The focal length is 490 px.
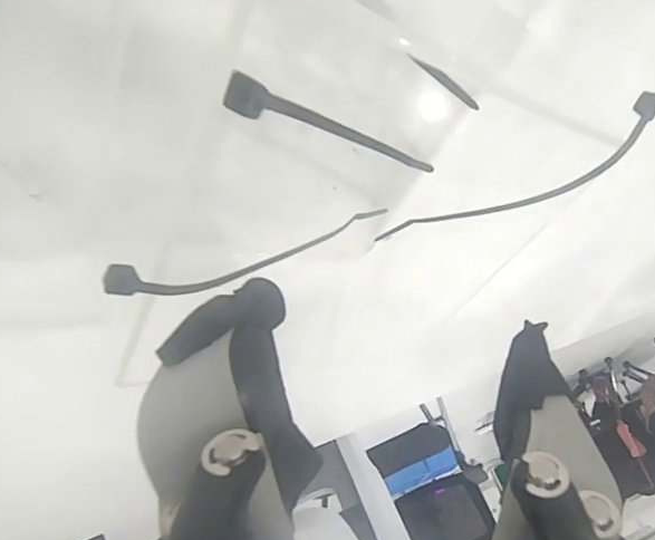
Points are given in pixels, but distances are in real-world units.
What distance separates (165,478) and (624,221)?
9.67 inches

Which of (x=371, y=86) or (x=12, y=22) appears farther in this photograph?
(x=371, y=86)

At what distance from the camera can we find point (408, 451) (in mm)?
1622

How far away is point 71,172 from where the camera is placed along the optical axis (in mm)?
128

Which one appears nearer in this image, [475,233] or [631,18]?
[631,18]

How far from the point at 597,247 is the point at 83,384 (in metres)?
0.250

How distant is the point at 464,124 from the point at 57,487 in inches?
9.99

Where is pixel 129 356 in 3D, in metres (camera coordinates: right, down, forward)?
(-0.069, 0.034, 0.191)

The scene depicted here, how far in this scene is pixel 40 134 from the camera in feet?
0.392

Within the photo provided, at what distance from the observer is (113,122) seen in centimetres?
12.3

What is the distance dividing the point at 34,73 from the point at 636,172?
0.214 m

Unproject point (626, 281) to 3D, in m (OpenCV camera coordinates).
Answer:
(0.208, 0.009, 0.318)

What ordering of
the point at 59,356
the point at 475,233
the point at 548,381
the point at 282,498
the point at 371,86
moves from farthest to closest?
the point at 475,233
the point at 59,356
the point at 371,86
the point at 548,381
the point at 282,498

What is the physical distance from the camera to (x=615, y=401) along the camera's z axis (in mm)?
3527

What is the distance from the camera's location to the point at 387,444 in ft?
5.171

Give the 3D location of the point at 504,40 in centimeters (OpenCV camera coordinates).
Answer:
(4.8, -5.8, 13.7)

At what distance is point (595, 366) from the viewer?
11.800 ft

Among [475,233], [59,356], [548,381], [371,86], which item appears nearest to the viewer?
[548,381]

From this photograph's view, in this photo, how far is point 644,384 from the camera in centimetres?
338.4

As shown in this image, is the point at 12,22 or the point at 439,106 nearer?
the point at 12,22

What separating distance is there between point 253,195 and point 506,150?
0.086m

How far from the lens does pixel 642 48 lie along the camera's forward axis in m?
0.155

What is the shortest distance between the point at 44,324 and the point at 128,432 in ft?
0.310
